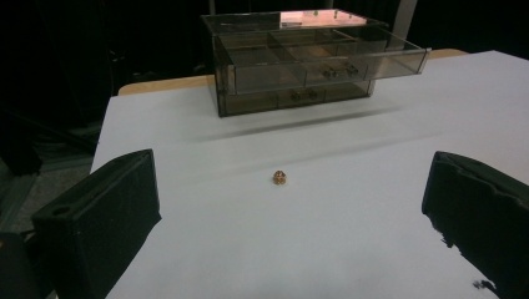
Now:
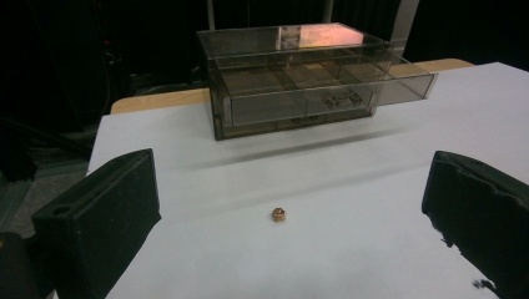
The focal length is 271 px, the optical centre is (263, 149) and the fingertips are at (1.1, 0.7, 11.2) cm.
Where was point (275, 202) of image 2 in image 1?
[276, 167]
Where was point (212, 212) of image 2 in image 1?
[216, 176]
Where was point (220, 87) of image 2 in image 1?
[223, 61]
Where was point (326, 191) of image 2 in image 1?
[325, 159]
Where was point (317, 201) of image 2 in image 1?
[317, 167]
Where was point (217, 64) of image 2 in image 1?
[221, 39]
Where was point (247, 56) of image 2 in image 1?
[250, 33]
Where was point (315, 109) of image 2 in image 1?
[313, 79]
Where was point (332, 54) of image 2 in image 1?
[331, 36]
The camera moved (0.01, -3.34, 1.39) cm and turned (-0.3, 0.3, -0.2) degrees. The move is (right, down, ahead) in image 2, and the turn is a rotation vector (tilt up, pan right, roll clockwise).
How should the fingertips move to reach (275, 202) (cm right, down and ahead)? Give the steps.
Same point in image 1: (276, 167)
Lens distortion: small
With the camera's turn undone = (276, 167) rotated by (0.3, -0.3, 0.2) degrees = (275, 166)
Shift in y = 166 - 202 = -36 px
Pixels from centre = 166 - 149 = 17 px
Depth = (focal length * move down - pixels from centre * move ahead) / shift = (271 * (-3.34) - 17 * 1.39) / (-36) = (-905.14 - 23.63) / (-36) = -928.77 / (-36) = 25.8 cm
Right of the camera = (x - centre x) * depth / focal length = (275 - 263) * 25.8 / 271 = 1.1 cm
Down from the camera = (y - centre y) * depth / focal length = (202 - 149) * 25.8 / 271 = 5.0 cm
Offset = (right, down, depth) - fingertips = (1.1, 5.0, 25.8) - (1.1, 0.7, 11.2) = (0.0, 4.3, 14.6) cm
Is that point where the fingertips would close? no
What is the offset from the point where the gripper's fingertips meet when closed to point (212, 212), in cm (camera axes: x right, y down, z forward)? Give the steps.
Same point in image 1: (216, 176)
Lens distortion: small
With the camera's turn undone = (216, 176) rotated by (0.3, -0.3, 0.2) degrees = (214, 174)
Shift in y = 174 - 212 = -38 px
Pixels from centre = 174 - 149 = 25 px
Depth = (focal length * move down - pixels from centre * move ahead) / shift = (271 * (-3.34) - 25 * 1.39) / (-38) = (-905.14 - 34.75) / (-38) = -939.89 / (-38) = 24.7 cm
Right of the camera = (x - centre x) * depth / focal length = (212 - 263) * 24.7 / 271 = -4.6 cm
Down from the camera = (y - centre y) * depth / focal length = (212 - 149) * 24.7 / 271 = 5.7 cm
Offset = (right, down, depth) - fingertips = (-4.6, 5.7, 24.7) - (1.1, 0.7, 11.2) = (-5.7, 5.0, 13.5) cm
Is that point where the fingertips would close? no
